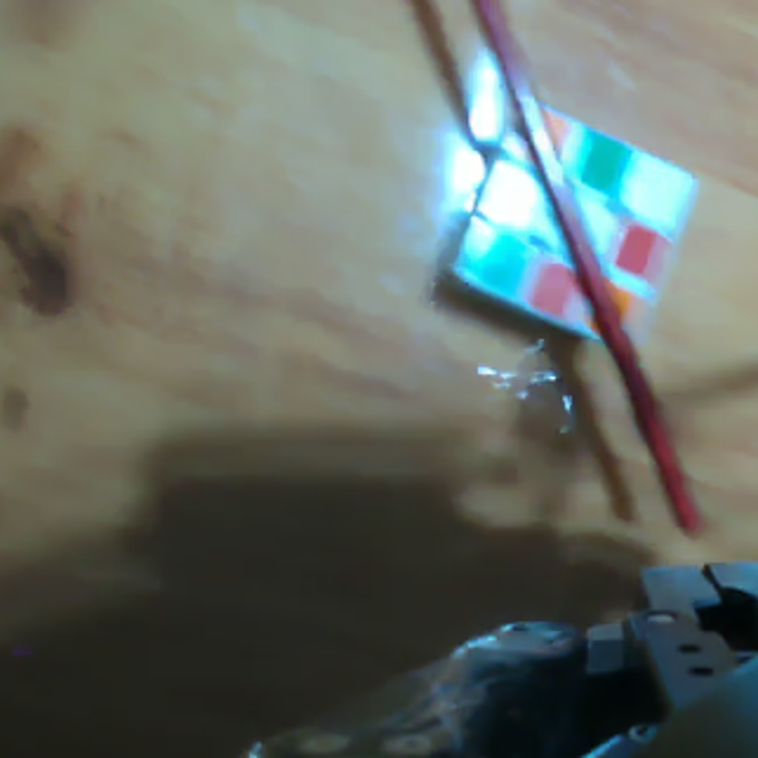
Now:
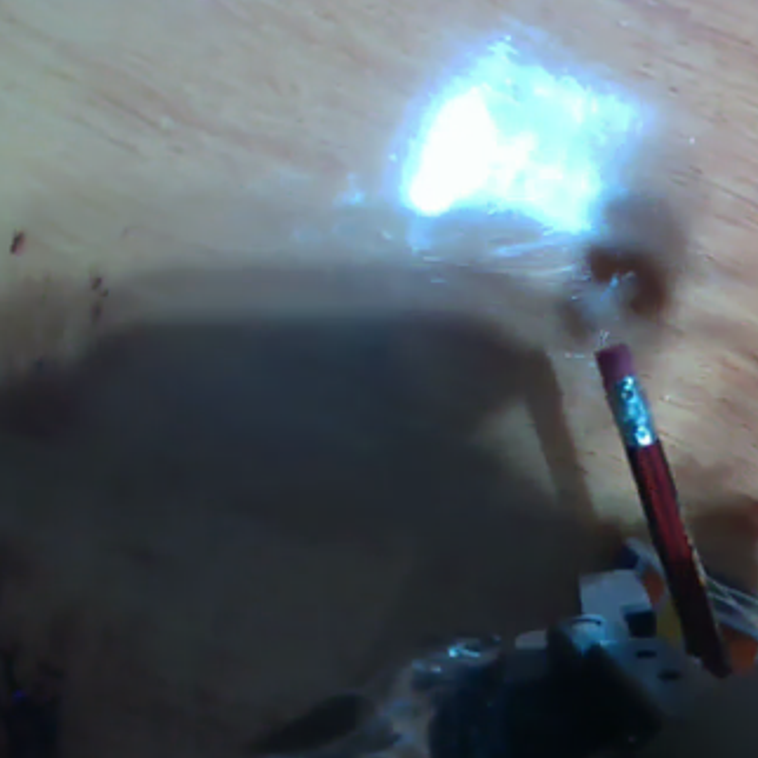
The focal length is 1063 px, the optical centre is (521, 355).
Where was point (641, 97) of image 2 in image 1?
out of view
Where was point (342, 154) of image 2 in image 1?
out of view
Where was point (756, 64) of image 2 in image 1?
out of view
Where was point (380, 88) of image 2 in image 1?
out of view
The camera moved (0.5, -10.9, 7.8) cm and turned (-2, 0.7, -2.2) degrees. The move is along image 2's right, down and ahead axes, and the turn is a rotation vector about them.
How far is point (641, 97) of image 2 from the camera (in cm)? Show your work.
Match in image 1: out of view, so can't triangulate
Depth ~ 26.2 cm
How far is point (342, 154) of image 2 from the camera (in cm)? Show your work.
Match in image 1: out of view, so can't triangulate
Depth ~ 25.4 cm
